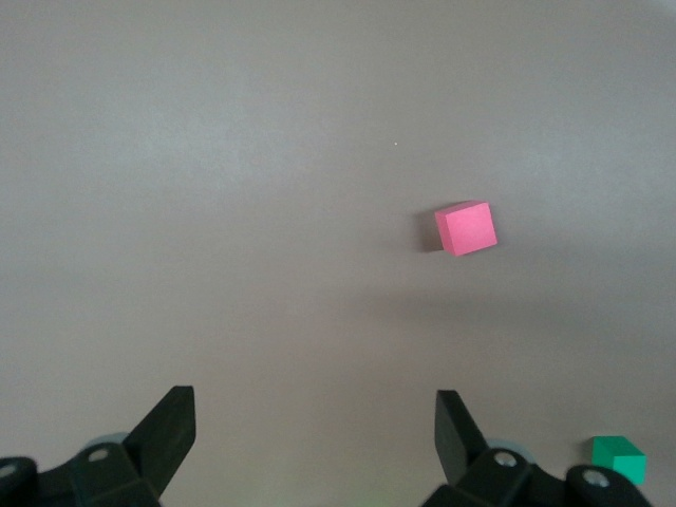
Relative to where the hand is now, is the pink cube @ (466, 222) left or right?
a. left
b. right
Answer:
b.
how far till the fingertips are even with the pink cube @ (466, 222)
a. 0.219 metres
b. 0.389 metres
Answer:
b.
